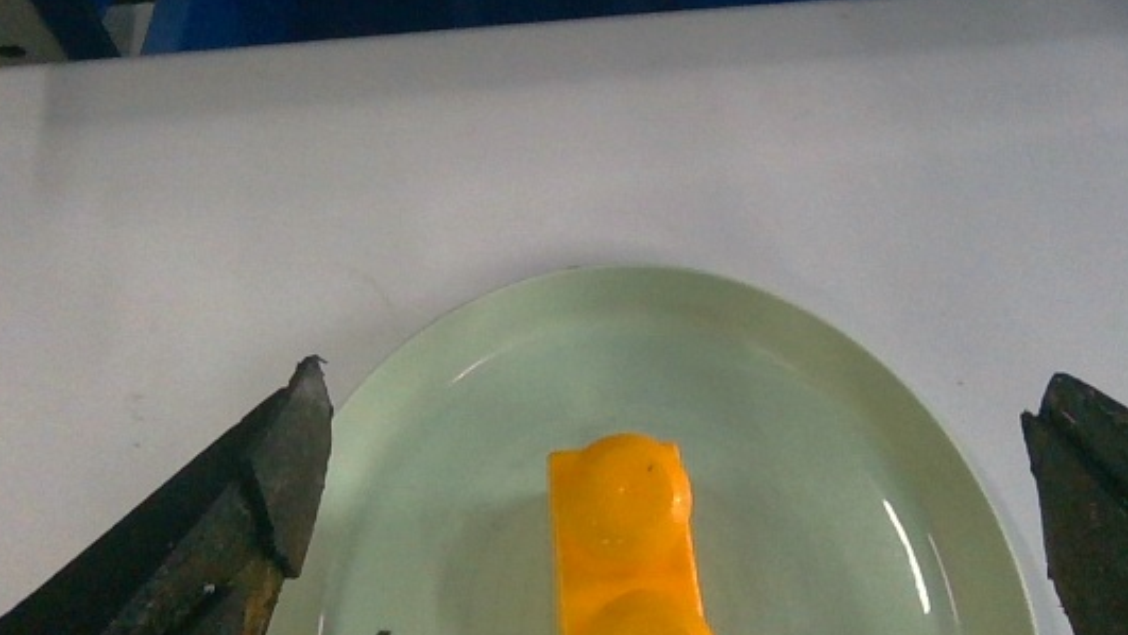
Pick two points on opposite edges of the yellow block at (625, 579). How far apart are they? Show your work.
Actual span ≈ 2.8 cm
Opposite edges: (554, 587), (698, 572)
Apparent span = √((698 - 554)² + (587 - 572)²) = 145 px
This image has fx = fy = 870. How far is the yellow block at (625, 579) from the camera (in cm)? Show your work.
Depth = focal length · actual span / apparent span = 870 · 2.8 / 145 = 16.8 cm
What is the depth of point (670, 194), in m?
0.293
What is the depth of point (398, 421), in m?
0.233
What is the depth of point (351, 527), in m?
0.219
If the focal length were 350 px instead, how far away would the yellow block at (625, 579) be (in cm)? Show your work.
Depth = focal length · actual span / apparent span = 350 · 2.8 / 145 = 6.8 cm
